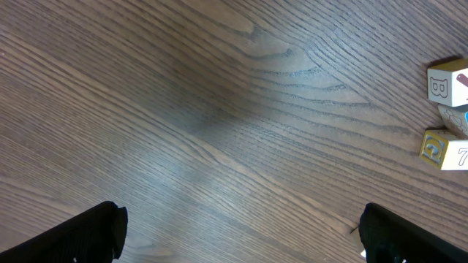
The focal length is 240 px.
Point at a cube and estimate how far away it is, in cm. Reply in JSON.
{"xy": [447, 75], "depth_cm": 19.2}
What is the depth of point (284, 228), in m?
0.287
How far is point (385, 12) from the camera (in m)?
0.202
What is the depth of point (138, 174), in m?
0.268
